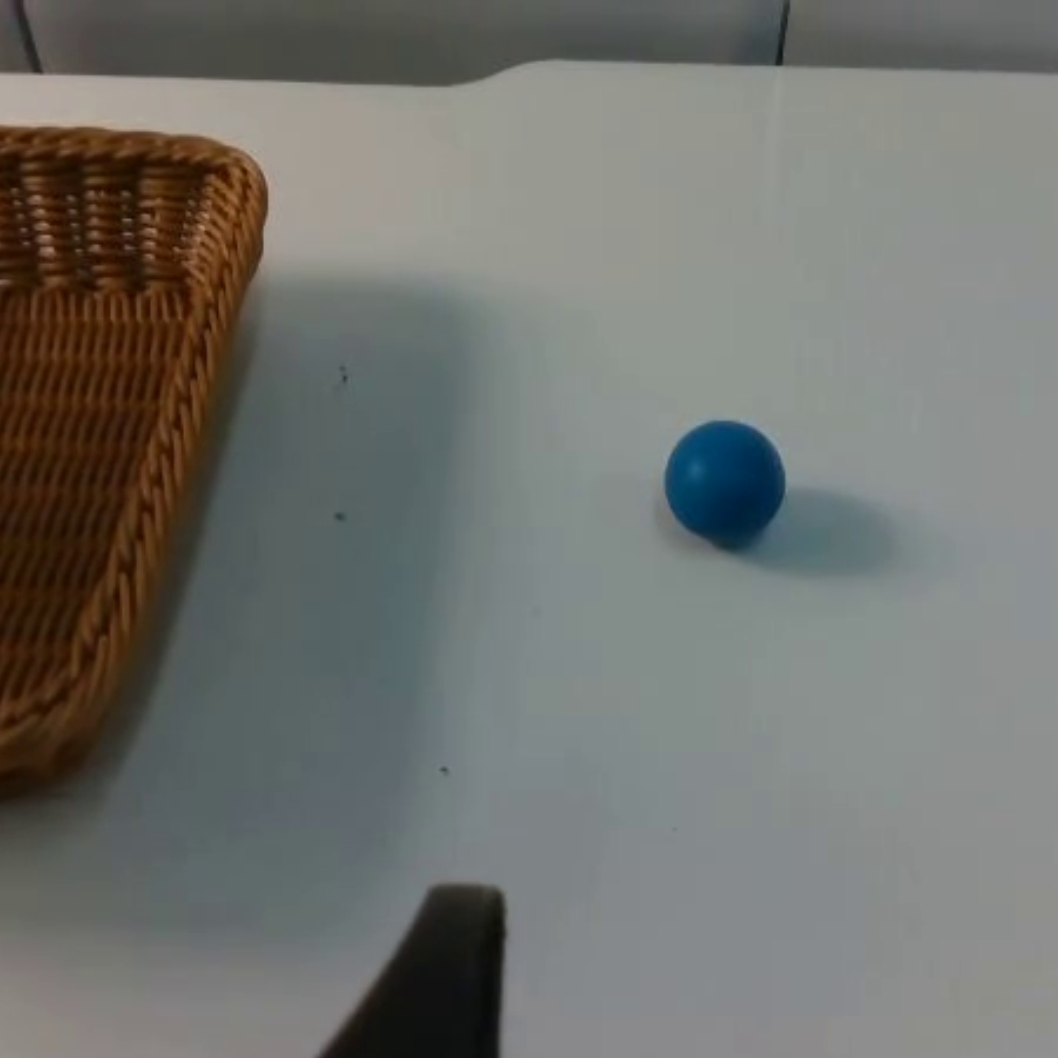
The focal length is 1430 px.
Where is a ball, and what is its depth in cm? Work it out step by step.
Pixel: (727, 483)
Edge pixels: (672, 450), (777, 513)
Size in pixels = √((777 - 672)² + (513 - 450)²) = 122 px
Real size ≈ 4.2 cm
Depth = focal length × real size / size in pixels = 1430 × 4.2 / 122 = 49.2 cm
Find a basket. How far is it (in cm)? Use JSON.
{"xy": [3, 424], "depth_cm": 53.0}
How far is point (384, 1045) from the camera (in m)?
0.09
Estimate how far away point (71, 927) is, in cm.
41.1
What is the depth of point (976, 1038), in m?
0.39
